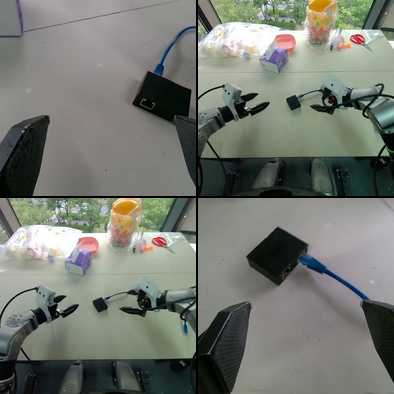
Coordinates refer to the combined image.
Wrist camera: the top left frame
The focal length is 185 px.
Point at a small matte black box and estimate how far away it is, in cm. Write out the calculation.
Pixel: (162, 97)
Endpoints: (139, 87), (189, 109)
Apparent size = √((189 − 139)² + (109 − 87)²) = 55 px
Real size ≈ 5.7 cm
Distance from the camera = focal length × real size ÷ apparent size = 185 × 5.7 ÷ 55 = 19.2 cm
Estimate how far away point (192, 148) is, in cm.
8.2
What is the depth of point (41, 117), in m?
0.090
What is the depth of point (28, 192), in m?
0.071
